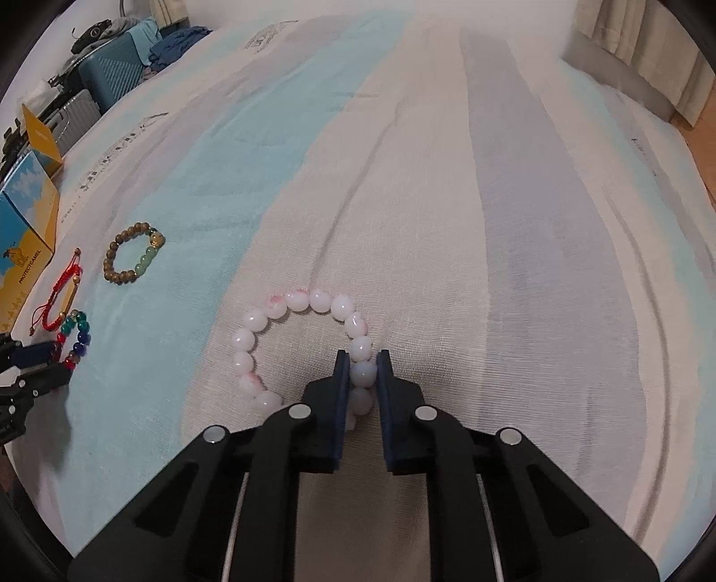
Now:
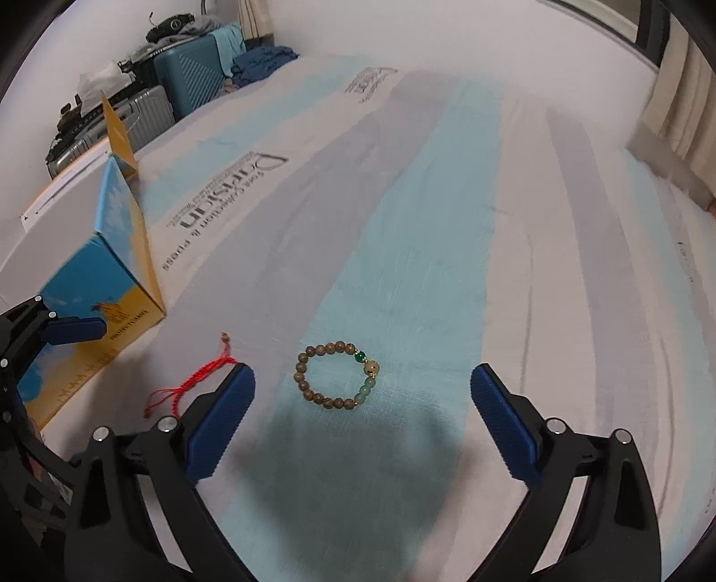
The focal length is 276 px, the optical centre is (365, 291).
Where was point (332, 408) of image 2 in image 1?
[123, 283]
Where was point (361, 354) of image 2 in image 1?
[152, 229]
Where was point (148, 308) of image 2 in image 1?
[40, 249]
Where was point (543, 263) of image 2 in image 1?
[405, 123]
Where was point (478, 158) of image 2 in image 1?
[353, 64]
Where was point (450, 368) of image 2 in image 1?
[235, 224]
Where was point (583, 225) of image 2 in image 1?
[481, 99]
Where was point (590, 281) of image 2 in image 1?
[483, 137]
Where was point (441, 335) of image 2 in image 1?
[237, 197]
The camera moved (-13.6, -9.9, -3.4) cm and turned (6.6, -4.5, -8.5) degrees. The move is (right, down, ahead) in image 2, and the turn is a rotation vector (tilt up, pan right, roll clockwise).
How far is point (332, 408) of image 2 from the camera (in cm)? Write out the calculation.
Same point in image 1: (123, 283)
Lens distortion: too large to triangulate
Estimated depth ≈ 18.9 cm
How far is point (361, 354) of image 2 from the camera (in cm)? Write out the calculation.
Same point in image 1: (152, 229)
Lens distortion: too large to triangulate
Estimated depth ≈ 21.2 cm
